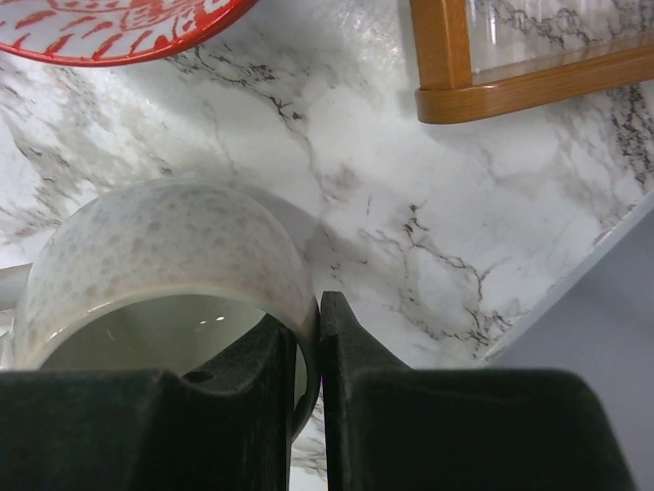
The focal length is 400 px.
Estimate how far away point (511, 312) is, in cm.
21.2
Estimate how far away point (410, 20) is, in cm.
15.2
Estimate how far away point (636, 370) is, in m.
0.19
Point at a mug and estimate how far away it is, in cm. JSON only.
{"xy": [165, 270], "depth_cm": 9.5}
